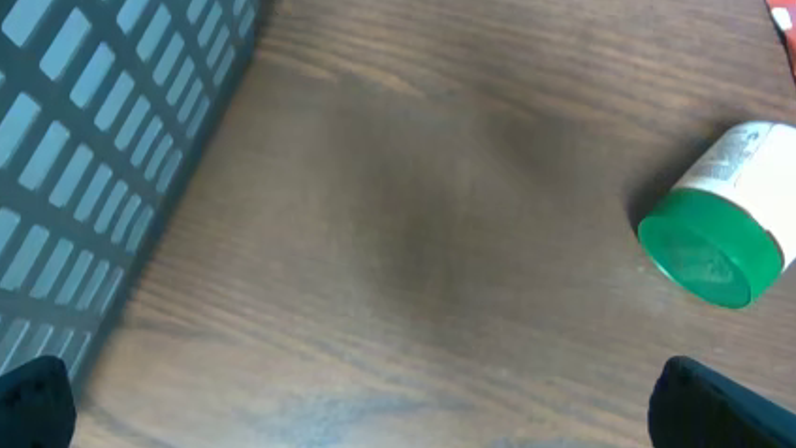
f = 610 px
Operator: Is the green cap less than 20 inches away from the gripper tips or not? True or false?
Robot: true
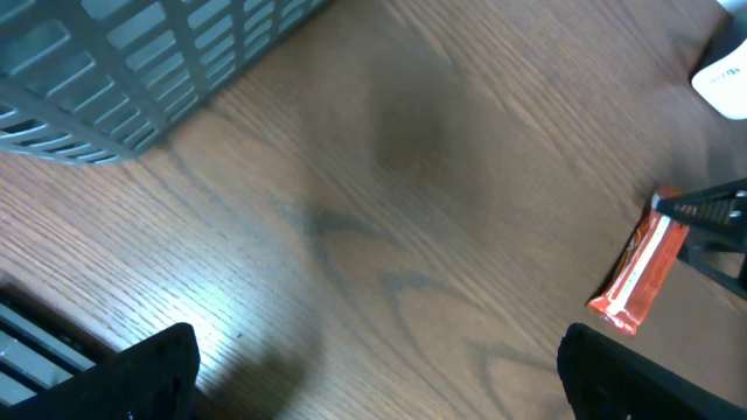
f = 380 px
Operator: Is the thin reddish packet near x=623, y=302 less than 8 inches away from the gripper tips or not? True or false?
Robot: false
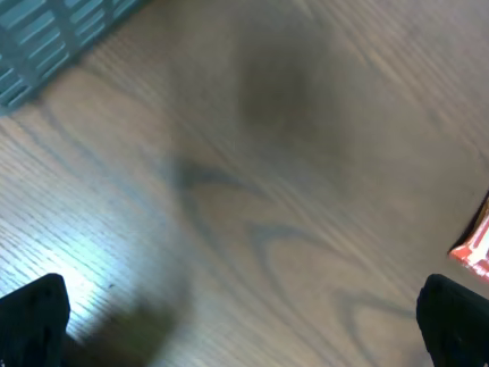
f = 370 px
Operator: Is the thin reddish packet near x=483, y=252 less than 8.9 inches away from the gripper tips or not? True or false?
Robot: false
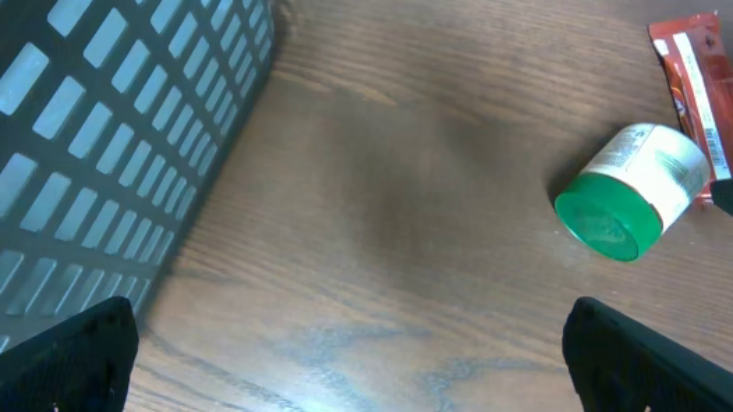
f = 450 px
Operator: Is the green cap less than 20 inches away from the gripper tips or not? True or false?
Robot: true
